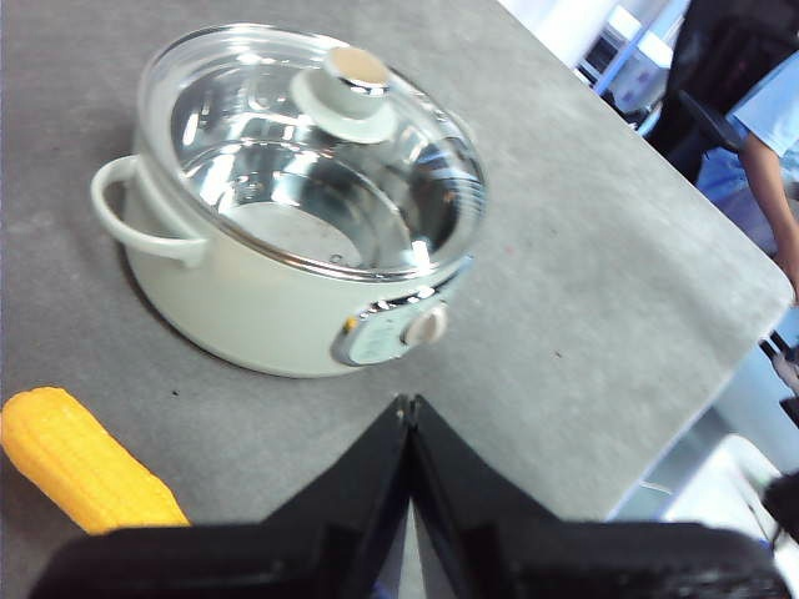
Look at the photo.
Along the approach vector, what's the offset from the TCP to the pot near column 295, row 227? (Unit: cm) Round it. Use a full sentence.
The forward offset of the pot near column 295, row 227 from the gripper's fingertips along the gripper's axis is 37 centimeters.
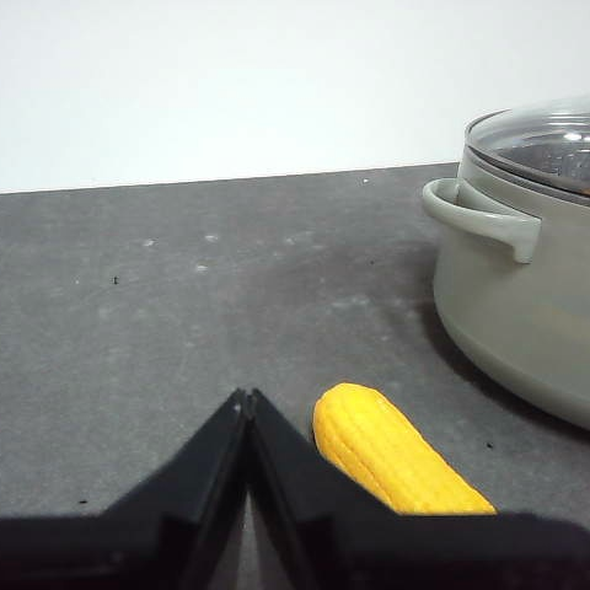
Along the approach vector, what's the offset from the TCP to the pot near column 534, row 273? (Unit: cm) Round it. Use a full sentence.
The forward offset of the pot near column 534, row 273 from the gripper's fingertips along the gripper's axis is 16 centimeters.
